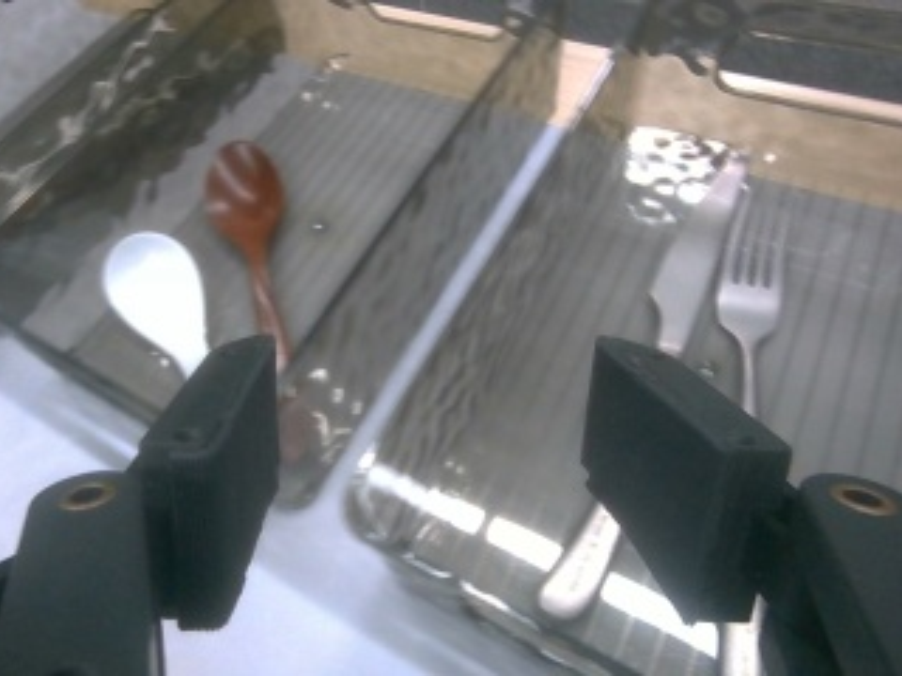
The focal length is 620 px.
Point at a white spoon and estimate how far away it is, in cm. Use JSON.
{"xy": [150, 274], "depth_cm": 29.0}
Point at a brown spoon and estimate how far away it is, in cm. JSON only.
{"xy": [243, 187], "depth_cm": 31.0}
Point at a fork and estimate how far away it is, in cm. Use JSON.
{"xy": [748, 283], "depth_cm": 26.0}
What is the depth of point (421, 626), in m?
0.213
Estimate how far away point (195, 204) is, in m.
0.333
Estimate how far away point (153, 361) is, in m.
0.288
